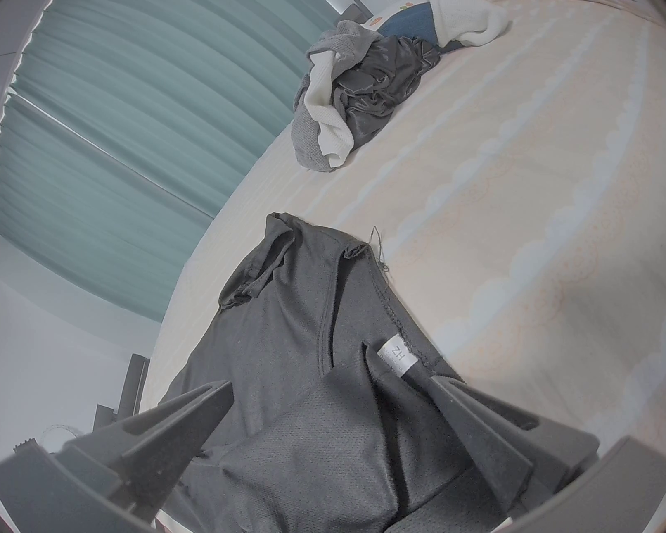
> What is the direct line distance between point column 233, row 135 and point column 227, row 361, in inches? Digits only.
59.9
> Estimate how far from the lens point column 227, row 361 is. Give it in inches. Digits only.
9.2
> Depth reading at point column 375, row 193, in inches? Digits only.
7.7
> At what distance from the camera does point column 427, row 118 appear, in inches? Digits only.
7.8
